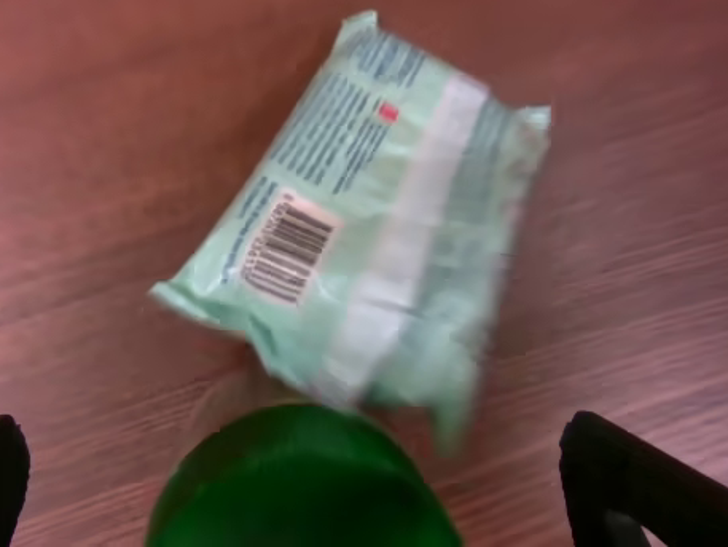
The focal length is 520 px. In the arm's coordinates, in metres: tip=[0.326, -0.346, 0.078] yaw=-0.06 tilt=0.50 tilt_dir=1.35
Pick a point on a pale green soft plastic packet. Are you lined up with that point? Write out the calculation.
Pale green soft plastic packet: pixel (400, 196)
Where the gripper would land: (290, 437)
Offset right in the picture ≈ 0.035 m
Offset up in the picture ≈ 0.055 m
Picture right, in the arm's axes = (cos(yaw), sin(yaw)) = (cos(-0.06), sin(-0.06)) = (0.998, -0.060)
Picture up, in the arm's axes = (-sin(yaw), cos(yaw)) = (0.060, 0.998)
Move = offset right * picture right + offset up * picture up = 0.035 * (0.998, -0.060) + 0.055 * (0.060, 0.998) = (0.038, 0.053) m
Goal = tip + move = (0.326, -0.346) + (0.038, 0.053) = (0.364, -0.293) m
Distance to move = sqrt(0.038^2 + 0.053^2) = 0.065 m
Lined up (within 0.02 m)? 0.065 >= 0.02, so no
